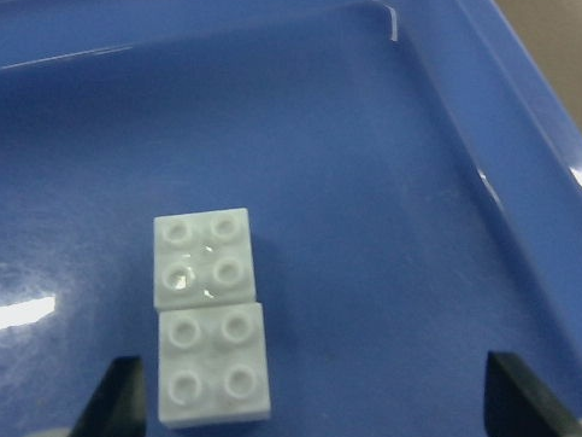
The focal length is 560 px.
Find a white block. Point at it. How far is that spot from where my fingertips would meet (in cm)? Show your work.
Where the fingertips would meet: pixel (312, 371), depth ≈ 16.0 cm
White block: pixel (212, 377), depth ≈ 16.2 cm
Forward = object depth - fingertip depth = 16.2 - 16.0 = 0.2 cm
Right of the fingertips ≈ -2.9 cm
Down from the fingertips ≈ 0.3 cm
Total distance = √(forward² + right² + down²) = √(0.2² + (-2.9)² + 0.3²) = 2.9 cm
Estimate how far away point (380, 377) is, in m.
0.182
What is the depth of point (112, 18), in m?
0.246
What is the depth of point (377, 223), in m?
0.210
